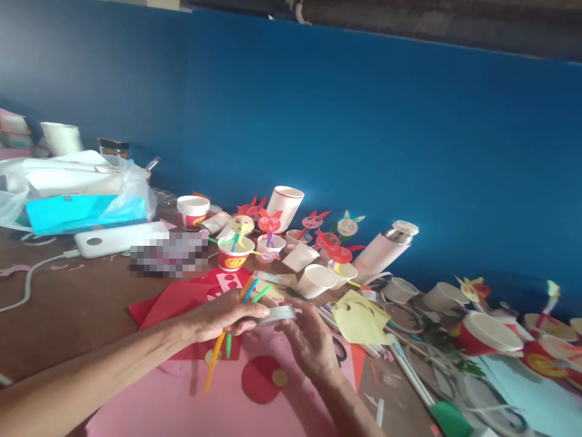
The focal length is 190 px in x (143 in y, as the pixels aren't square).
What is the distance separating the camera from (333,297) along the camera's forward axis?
0.442 meters

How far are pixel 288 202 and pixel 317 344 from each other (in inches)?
13.14

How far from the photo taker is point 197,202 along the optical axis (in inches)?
18.67

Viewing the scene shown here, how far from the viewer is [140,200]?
0.443 meters

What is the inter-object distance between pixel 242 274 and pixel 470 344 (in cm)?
47.9

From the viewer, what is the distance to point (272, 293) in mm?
398

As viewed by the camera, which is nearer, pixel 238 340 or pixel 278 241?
pixel 238 340

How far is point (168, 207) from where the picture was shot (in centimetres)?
56.8

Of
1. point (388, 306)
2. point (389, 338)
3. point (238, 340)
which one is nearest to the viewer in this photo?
point (238, 340)

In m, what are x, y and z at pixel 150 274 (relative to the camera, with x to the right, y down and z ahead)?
(-0.287, 0.152, 0.380)

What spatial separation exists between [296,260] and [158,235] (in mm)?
383

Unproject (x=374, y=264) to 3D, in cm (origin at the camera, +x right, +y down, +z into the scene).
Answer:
(18.7, 13.7, 42.9)

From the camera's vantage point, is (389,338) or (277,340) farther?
(389,338)

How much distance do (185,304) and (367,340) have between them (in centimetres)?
33.3

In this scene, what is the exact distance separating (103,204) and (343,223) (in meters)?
0.541

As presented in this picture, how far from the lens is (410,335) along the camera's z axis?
1.306 feet

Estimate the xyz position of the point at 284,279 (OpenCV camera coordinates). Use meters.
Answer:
(-0.015, 0.178, 0.415)

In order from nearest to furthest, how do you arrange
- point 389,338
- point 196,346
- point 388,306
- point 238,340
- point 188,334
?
point 188,334, point 196,346, point 238,340, point 389,338, point 388,306

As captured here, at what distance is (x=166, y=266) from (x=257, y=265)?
0.196 m

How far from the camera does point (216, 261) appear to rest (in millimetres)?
440

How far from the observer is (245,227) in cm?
40.6

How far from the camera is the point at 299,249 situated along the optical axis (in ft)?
1.528

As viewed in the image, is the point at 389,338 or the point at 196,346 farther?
the point at 389,338
